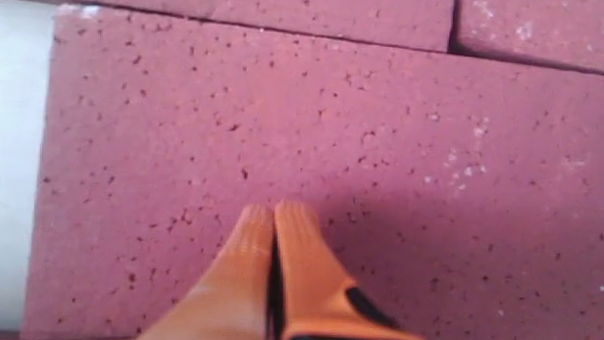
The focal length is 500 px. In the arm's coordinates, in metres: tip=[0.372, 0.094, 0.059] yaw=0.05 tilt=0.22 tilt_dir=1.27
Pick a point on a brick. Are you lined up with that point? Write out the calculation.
Brick: pixel (451, 170)
Going straight down, the gripper lands at: (268, 200)
Offset right in the picture ≈ 0.056 m
Offset up in the picture ≈ 0.009 m
Picture right, in the arm's axes = (cos(yaw), sin(yaw)) = (cos(0.05), sin(0.05)) = (0.999, 0.050)
Picture up, in the arm's axes = (-sin(yaw), cos(yaw)) = (-0.050, 0.999)
Move = offset right × picture right + offset up × picture up = 0.056 × (0.999, 0.050) + 0.009 × (-0.050, 0.999) = (0.055, 0.012) m
New position = tip + move = (0.372, 0.094) + (0.055, 0.012) = (0.427, 0.106) m
Length of the move = √(0.055² + 0.012²) = 0.056 m
Lined up (within 0.02 m)? 0.056 ≥ 0.02, so no
